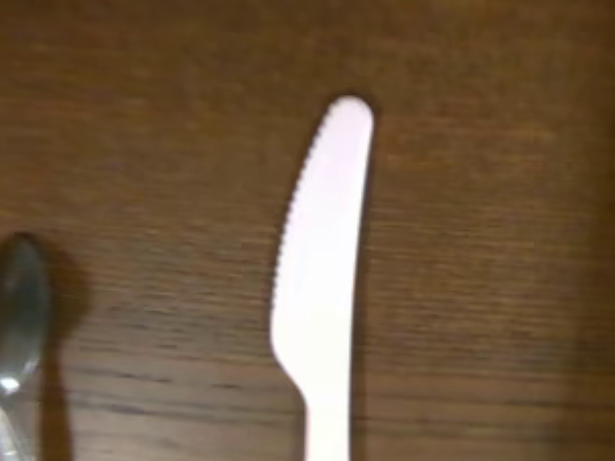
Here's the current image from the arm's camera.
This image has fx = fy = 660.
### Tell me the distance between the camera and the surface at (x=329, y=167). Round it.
17 centimetres

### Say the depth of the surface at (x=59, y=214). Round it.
19 centimetres

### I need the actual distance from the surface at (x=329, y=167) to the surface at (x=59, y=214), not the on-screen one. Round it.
8 centimetres

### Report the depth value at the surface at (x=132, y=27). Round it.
17 centimetres

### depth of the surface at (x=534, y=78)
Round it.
15 centimetres

